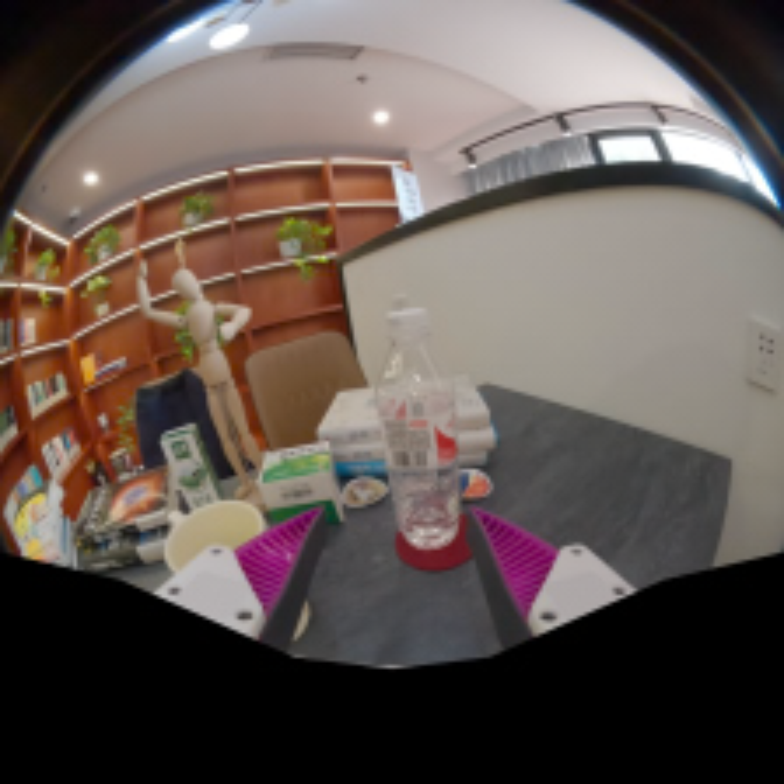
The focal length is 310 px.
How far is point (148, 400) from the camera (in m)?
0.766
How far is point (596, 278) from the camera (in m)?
0.382
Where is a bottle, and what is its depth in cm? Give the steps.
Location: (414, 404)
Opposite edges: (384, 425), (454, 421)
Apparent span = √((454 − 384)² + (425 − 421)²) = 70 px
Physical span ≈ 5.2 cm
Distance = focal length × physical span ÷ apparent span = 310 × 5.2 ÷ 70 = 23.0 cm
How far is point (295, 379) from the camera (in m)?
0.959
